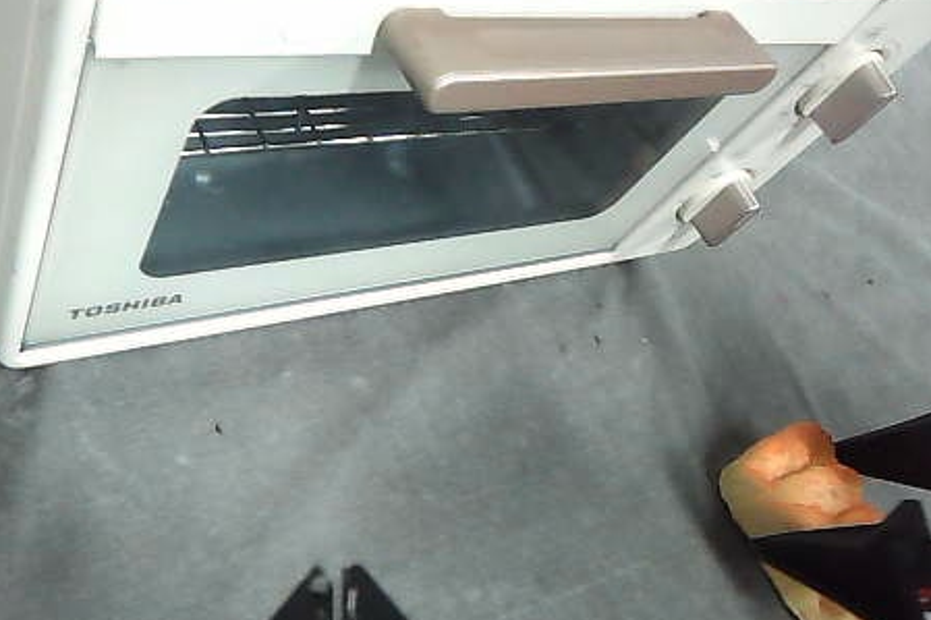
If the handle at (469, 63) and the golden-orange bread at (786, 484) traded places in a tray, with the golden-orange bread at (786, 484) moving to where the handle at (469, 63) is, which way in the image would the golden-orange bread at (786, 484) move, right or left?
left
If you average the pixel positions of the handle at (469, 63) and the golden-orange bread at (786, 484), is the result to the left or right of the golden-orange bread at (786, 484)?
left
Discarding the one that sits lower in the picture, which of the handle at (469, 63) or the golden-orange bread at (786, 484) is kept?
the handle
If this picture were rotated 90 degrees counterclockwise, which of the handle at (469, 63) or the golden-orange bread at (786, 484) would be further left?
the handle
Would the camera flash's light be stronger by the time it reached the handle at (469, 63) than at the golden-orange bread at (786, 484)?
yes
